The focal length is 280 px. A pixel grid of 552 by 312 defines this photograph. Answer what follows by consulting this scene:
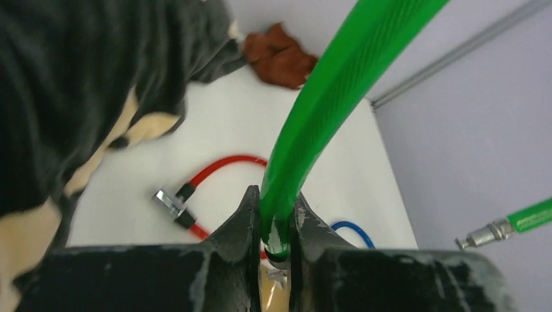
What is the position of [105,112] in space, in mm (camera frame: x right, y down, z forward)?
(-157, -40, 250)

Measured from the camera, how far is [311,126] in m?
0.068

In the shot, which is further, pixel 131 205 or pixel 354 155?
pixel 354 155

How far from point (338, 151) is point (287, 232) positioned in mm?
615

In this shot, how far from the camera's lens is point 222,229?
89 mm

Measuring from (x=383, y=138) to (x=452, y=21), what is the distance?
0.391m

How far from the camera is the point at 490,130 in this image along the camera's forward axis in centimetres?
73.0

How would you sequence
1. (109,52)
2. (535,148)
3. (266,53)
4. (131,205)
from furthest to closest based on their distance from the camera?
1. (535,148)
2. (266,53)
3. (131,205)
4. (109,52)

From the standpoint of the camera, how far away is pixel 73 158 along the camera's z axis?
0.233 m

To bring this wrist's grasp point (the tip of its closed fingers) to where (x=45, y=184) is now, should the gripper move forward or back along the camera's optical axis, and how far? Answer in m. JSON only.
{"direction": "forward", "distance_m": 0.049}

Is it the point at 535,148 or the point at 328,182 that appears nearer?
the point at 328,182

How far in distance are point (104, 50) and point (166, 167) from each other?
191mm

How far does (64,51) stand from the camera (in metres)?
0.192

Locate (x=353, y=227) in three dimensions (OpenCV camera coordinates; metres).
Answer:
(0.151, 0.148, 0.583)

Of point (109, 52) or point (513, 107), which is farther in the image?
point (513, 107)

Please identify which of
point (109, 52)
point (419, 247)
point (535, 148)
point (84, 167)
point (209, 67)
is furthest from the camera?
point (419, 247)

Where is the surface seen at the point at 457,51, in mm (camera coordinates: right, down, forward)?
(513, -308, 807)

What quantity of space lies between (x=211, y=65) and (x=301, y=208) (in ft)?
1.374

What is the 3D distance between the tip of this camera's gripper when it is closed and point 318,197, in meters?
0.424

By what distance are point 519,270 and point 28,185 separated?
2.907 ft

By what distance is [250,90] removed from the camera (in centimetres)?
56.6

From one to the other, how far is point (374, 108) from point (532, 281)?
633 mm

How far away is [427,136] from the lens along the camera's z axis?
2.797 feet

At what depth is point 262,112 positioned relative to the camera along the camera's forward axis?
1.846ft

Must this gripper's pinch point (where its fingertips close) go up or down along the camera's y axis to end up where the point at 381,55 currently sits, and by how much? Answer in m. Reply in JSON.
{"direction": "up", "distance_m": 0.038}

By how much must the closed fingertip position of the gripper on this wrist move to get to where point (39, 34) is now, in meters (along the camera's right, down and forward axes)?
(-0.151, -0.096, 0.028)

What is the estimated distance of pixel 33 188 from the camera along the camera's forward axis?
174 mm
